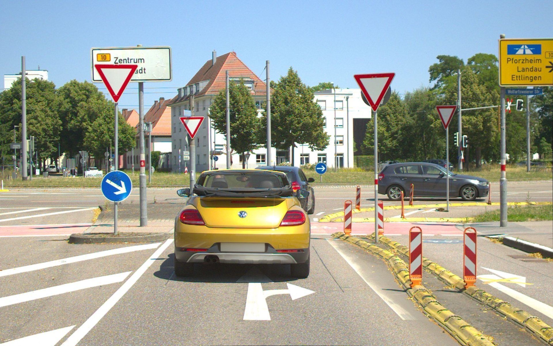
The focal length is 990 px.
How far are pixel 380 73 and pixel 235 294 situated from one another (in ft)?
28.7

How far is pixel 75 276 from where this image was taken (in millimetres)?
13241

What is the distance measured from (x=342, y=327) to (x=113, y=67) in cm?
1062

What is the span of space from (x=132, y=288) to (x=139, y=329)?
2945mm

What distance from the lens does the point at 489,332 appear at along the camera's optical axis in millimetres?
9107

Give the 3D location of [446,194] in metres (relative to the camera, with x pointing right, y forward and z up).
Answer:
(6.26, 35.91, -0.90)

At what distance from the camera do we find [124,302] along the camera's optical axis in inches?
426

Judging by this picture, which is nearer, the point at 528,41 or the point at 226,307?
the point at 226,307

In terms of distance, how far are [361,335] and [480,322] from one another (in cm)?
153

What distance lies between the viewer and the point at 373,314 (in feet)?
33.4

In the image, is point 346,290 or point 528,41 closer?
point 346,290

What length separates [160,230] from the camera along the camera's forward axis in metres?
21.5

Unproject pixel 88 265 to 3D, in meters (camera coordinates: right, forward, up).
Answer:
(-2.73, 14.48, -1.40)

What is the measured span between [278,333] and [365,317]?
134 centimetres

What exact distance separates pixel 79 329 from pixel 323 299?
3265 mm

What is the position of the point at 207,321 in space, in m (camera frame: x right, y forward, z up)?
(-0.65, 9.55, -1.45)

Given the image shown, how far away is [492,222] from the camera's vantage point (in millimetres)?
25034

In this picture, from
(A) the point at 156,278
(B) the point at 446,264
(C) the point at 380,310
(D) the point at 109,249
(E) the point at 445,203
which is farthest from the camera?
(E) the point at 445,203

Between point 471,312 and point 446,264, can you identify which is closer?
point 471,312

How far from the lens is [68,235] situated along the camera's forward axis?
21.2m

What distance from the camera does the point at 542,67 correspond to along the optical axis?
2299 centimetres

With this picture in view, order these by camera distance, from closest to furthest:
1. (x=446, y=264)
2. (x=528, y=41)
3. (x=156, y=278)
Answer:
(x=156, y=278) < (x=446, y=264) < (x=528, y=41)

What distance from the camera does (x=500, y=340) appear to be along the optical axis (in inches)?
341
